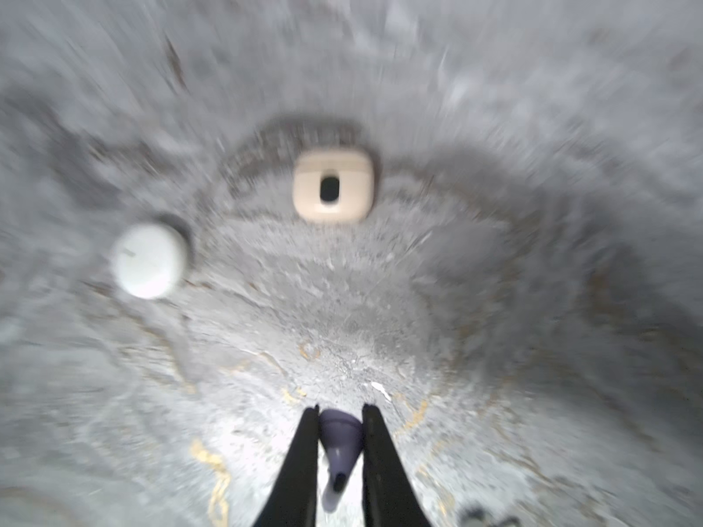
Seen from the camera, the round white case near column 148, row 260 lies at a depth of 190mm.
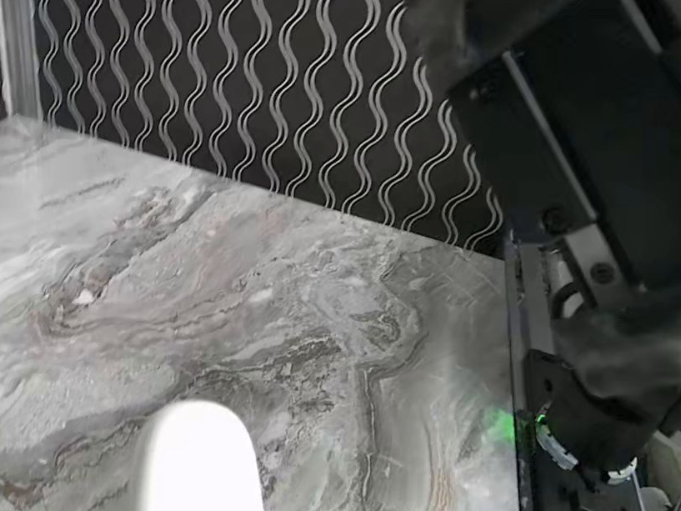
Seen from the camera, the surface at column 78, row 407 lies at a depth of 410mm.
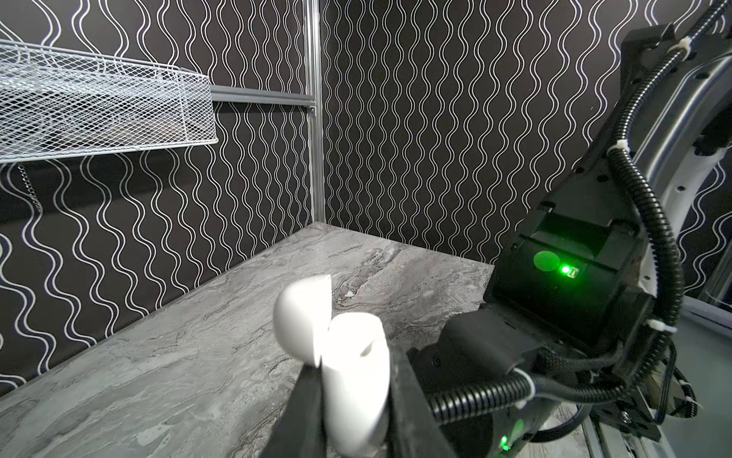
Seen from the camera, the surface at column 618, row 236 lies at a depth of 171mm.
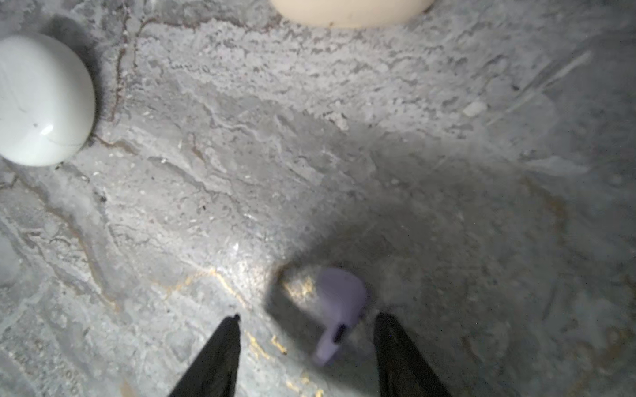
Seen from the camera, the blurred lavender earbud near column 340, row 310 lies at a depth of 105mm.
